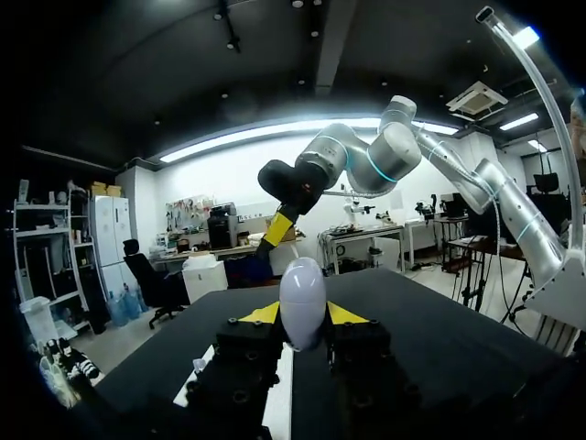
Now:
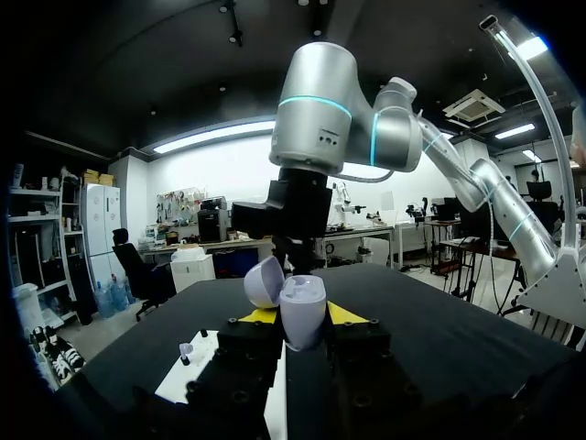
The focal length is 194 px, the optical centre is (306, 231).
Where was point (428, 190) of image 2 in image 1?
[437, 187]
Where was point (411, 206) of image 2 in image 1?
[420, 204]
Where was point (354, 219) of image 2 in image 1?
[364, 220]
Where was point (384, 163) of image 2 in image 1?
moved
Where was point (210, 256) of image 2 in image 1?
[221, 262]
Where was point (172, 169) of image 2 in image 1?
[180, 177]
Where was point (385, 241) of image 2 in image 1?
[396, 240]
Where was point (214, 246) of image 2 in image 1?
[225, 252]
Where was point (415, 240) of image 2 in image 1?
[425, 238]
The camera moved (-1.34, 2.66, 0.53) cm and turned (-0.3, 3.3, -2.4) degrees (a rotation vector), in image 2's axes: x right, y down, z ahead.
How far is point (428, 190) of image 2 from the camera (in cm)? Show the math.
In image 1: (437, 187)
Lens distortion: too large to triangulate
Depth by eye ≈ 325.5 cm
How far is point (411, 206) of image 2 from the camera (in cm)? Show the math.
In image 1: (420, 204)
Lens distortion: too large to triangulate
Depth by eye ≈ 271.1 cm
